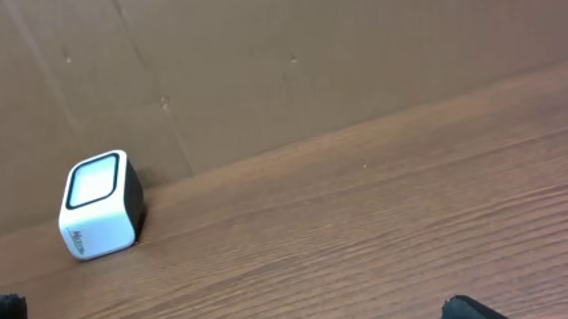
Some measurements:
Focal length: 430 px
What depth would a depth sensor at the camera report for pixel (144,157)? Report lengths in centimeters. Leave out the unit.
65.1
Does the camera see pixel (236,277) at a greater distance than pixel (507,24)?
nope
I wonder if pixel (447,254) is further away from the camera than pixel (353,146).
nope
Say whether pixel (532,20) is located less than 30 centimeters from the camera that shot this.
nope
